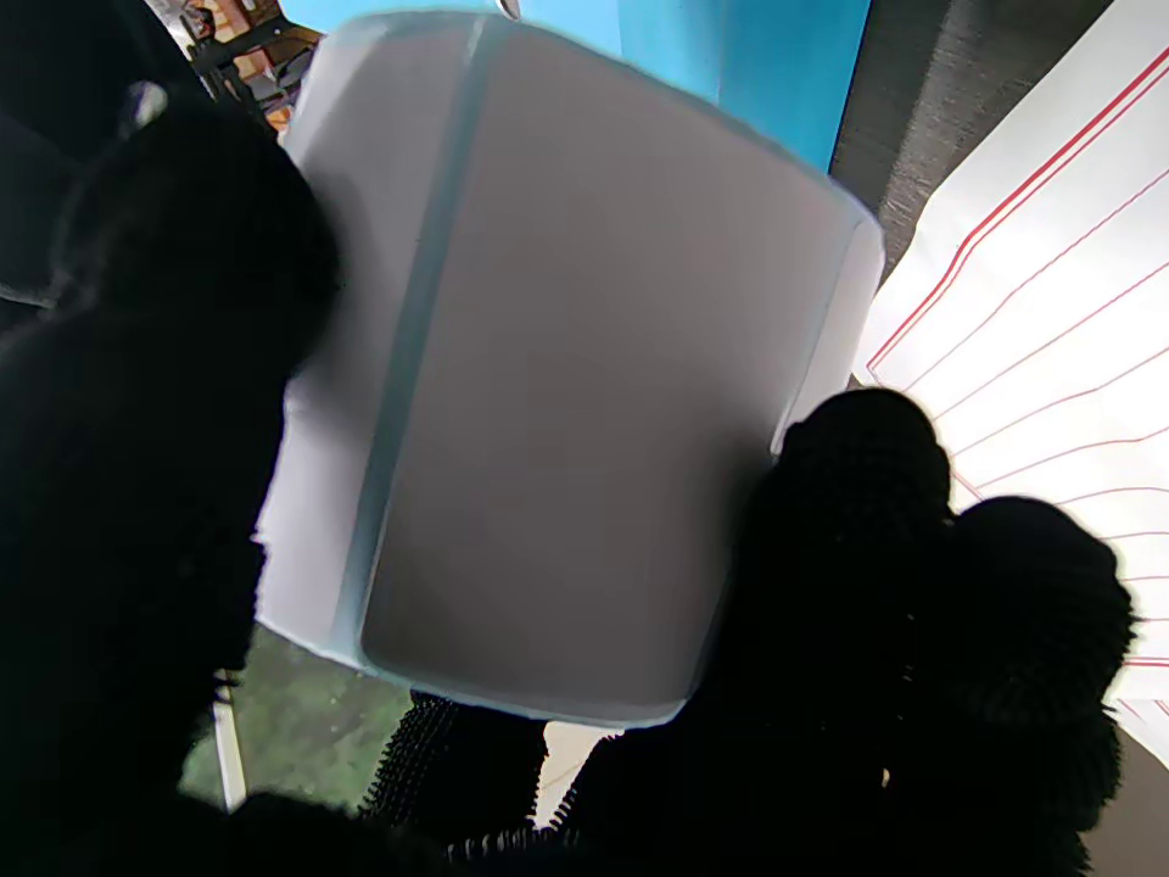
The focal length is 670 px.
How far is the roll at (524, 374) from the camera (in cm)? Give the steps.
Real size: about 8.3 cm
Endpoints: (416, 687), (631, 66)
Apparent size = sqrt((631 - 416)^2 + (687 - 66)^2) = 657 px
Depth = focal length * real size / apparent size = 670 * 8.3 / 657 = 8.5 cm
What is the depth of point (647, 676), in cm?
9.2
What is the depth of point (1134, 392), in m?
0.174
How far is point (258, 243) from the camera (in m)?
0.071
